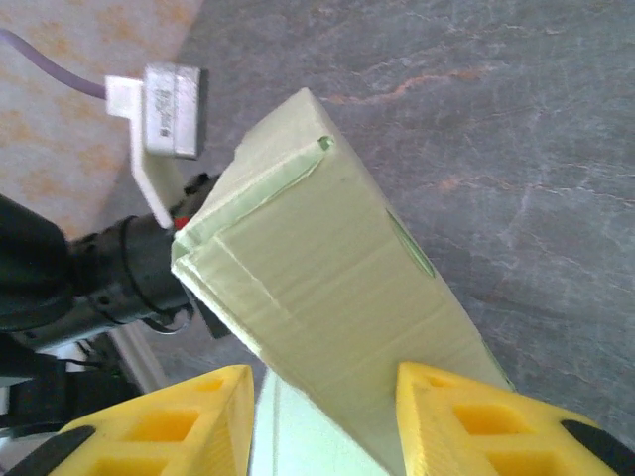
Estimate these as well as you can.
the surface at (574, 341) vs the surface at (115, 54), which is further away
the surface at (115, 54)
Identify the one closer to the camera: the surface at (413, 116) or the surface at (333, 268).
the surface at (333, 268)
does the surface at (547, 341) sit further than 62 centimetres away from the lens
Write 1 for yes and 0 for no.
0
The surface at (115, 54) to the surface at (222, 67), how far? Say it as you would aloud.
twenty centimetres
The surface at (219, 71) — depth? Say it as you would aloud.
fifty-six centimetres
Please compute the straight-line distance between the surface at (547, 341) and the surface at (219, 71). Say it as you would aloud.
fifty-three centimetres
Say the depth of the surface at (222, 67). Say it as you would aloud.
fifty-six centimetres
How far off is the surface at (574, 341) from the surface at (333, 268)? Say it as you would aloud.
twenty-four centimetres
